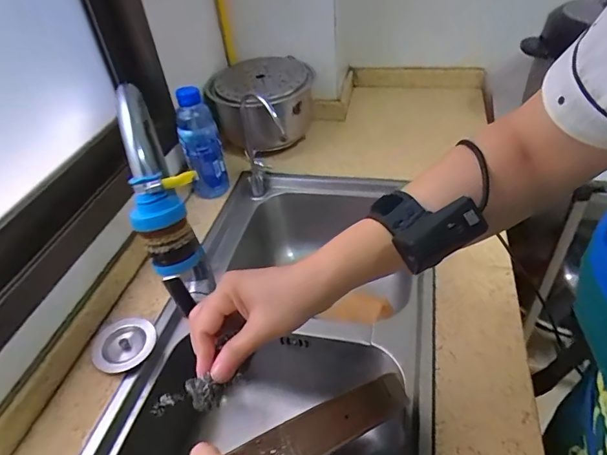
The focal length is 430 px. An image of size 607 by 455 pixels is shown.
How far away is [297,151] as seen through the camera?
97.1cm

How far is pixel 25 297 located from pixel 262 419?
0.448 metres

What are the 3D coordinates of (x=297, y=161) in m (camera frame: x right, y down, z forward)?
(-0.013, -0.146, 0.961)

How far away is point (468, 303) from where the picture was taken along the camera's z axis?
0.617m

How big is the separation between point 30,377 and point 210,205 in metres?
0.436

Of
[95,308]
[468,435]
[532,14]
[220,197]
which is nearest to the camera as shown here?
[468,435]

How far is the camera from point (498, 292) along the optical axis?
2.039 ft

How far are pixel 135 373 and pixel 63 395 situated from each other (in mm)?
91

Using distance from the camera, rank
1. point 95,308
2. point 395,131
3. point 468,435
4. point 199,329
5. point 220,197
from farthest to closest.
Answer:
point 395,131
point 220,197
point 95,308
point 468,435
point 199,329

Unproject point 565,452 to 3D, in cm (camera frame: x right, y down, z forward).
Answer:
(30.8, 26.4, 50.6)

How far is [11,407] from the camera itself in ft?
1.655

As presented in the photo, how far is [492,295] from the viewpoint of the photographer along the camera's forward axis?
2.037 ft

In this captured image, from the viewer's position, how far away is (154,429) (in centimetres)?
59.5

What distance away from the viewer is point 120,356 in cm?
59.4

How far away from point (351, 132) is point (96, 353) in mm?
719

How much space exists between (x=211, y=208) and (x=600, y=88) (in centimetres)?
70.5

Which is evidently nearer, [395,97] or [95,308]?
[95,308]

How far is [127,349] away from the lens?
599 millimetres

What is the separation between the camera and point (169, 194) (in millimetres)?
347

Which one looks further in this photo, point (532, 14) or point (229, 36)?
point (532, 14)

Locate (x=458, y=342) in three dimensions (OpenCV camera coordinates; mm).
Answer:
(204, 151, 567)

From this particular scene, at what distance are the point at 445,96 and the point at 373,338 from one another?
715mm
